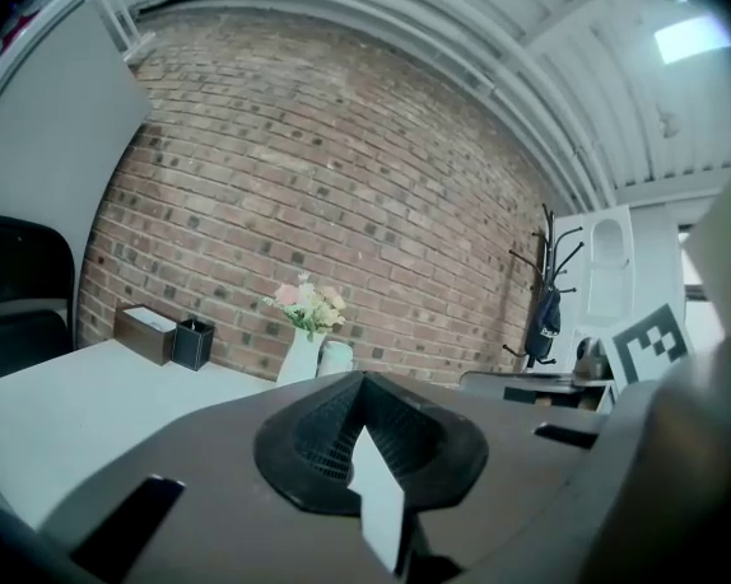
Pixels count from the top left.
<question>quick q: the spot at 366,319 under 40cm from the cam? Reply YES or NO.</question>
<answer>NO</answer>
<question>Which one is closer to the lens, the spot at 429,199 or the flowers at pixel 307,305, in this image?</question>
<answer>the flowers at pixel 307,305</answer>
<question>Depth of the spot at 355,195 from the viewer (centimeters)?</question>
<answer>61.1cm</answer>
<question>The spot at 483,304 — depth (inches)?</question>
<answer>33.4in</answer>
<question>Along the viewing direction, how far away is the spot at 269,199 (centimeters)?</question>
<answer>52.1cm</answer>
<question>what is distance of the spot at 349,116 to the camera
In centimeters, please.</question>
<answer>57.6cm</answer>
